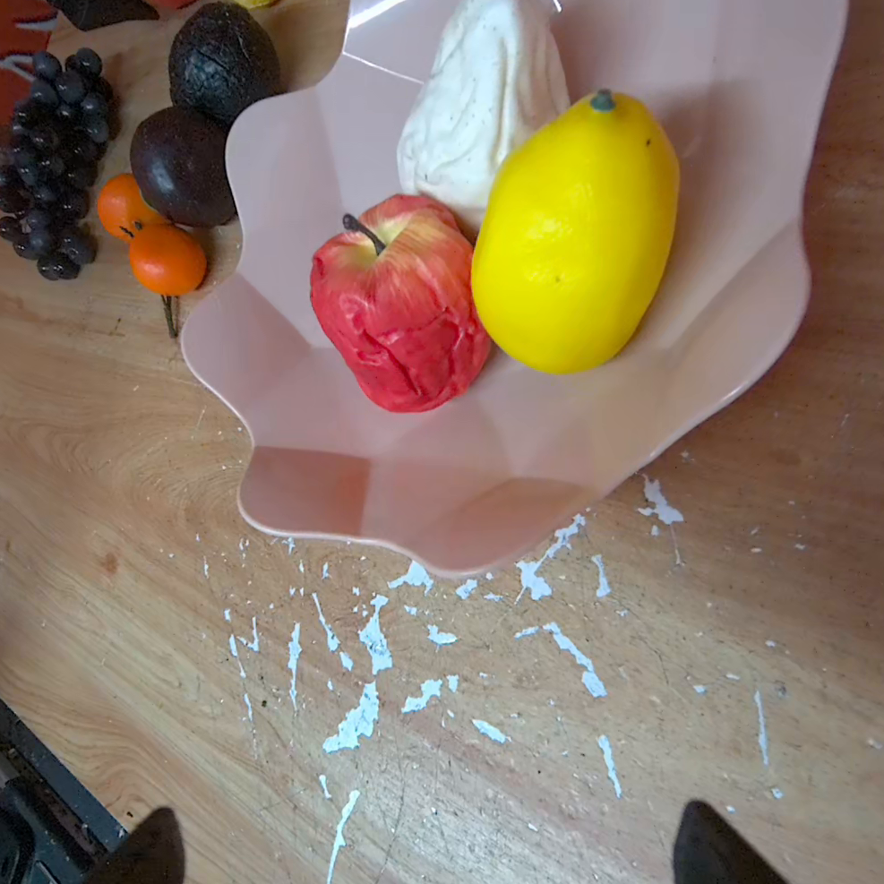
Question: Seen from behind a backlit sign showing this photo, does the yellow-green fruit near (572, 248) appear to the left or right of the red apple near (388, 286)?
Answer: left

Question: Suppose a light puff of air blows the yellow-green fruit near (572, 248) slightly toward the camera's right. Do the yellow-green fruit near (572, 248) and the red apple near (388, 286) end up closer together or further apart?
Answer: further apart

